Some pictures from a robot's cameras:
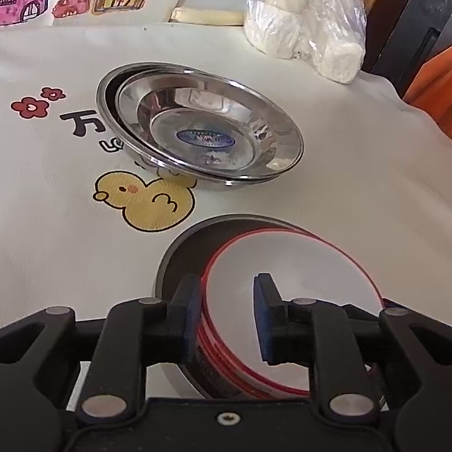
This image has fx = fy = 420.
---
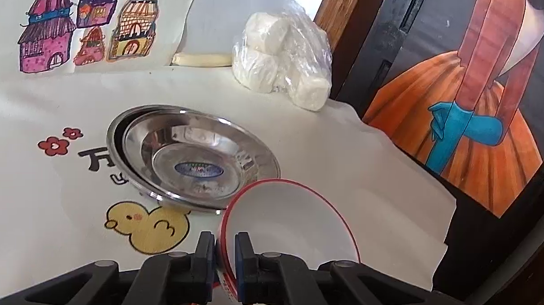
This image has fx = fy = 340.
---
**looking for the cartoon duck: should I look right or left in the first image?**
left

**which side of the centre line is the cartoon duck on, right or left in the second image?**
left

